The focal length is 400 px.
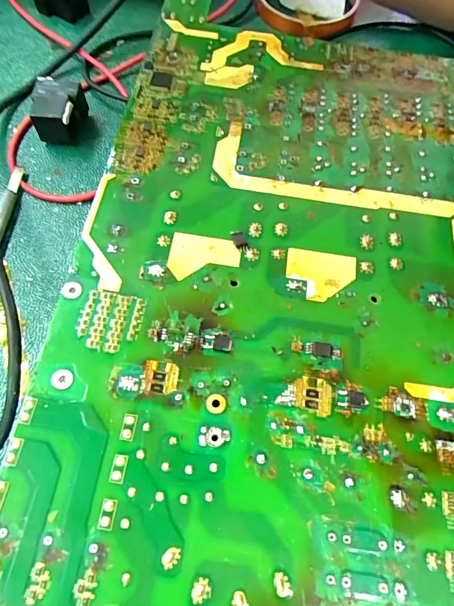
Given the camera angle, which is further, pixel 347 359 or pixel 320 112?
pixel 320 112

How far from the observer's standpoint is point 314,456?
151 millimetres

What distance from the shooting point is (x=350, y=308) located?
0.582ft

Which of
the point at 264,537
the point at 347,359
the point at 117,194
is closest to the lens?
the point at 264,537

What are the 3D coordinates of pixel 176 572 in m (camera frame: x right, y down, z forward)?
(-0.017, 0.090, 0.134)

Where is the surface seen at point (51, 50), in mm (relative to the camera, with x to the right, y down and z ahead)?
(-126, -181, 287)

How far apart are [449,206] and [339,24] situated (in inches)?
7.82

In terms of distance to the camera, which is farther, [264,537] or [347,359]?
[347,359]

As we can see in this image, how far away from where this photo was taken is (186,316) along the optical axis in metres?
0.17

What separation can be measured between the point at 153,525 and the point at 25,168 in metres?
0.21

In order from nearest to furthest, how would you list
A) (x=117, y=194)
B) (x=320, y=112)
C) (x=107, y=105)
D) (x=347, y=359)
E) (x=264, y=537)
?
1. (x=264, y=537)
2. (x=347, y=359)
3. (x=117, y=194)
4. (x=320, y=112)
5. (x=107, y=105)

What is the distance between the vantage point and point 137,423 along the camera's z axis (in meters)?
0.15

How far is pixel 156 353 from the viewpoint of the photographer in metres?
0.17

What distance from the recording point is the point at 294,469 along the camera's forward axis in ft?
0.49

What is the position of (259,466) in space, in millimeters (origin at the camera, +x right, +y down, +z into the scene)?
(12, 61, 148)

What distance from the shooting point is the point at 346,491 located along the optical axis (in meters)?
0.15

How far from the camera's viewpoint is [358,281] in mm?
183

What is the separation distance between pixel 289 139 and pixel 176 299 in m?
0.11

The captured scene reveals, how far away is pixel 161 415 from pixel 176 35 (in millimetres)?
230

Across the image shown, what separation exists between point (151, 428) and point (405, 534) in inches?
3.86

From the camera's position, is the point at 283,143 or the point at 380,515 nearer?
the point at 380,515

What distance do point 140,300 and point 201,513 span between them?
3.43 inches

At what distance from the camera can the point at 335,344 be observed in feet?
0.56
